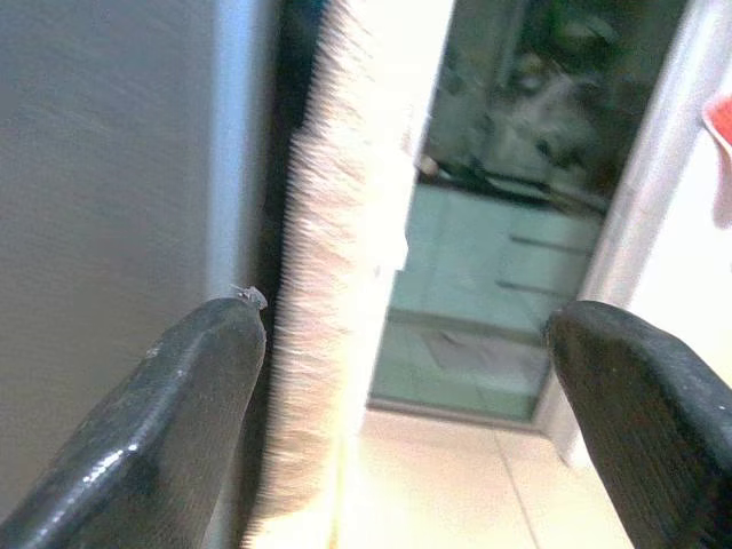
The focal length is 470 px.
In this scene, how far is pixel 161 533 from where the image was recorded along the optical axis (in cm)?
6.1

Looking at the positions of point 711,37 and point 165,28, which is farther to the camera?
point 711,37

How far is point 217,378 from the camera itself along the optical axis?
2.94 inches

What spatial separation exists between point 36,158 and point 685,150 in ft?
3.713

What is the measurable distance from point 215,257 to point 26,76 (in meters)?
0.063

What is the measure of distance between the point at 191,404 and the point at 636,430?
0.211 feet

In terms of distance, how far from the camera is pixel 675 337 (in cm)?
7.5

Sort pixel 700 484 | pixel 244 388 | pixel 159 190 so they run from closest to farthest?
pixel 700 484 < pixel 244 388 < pixel 159 190

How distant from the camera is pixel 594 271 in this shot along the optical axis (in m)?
1.155

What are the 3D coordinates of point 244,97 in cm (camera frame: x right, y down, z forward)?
(-3.4, -4.8, 12.2)

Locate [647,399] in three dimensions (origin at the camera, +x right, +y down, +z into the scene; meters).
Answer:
(0.039, 0.017, 0.067)

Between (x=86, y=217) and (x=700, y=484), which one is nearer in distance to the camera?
(x=700, y=484)

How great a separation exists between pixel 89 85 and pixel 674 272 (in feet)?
3.865

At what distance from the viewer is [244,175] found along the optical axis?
0.133 meters

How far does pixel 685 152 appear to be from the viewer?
3.135ft

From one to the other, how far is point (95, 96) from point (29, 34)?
0.060 feet

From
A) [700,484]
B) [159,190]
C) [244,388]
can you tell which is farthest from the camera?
[159,190]

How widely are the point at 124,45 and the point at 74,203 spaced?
4.4 centimetres

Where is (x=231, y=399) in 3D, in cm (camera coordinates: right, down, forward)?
(-2.4, 2.0, 8.0)

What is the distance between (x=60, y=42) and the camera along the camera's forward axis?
0.112 metres

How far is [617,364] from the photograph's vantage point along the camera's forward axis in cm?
7.6

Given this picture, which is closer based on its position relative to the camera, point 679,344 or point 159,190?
point 679,344

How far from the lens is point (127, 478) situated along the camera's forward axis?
5.6 cm
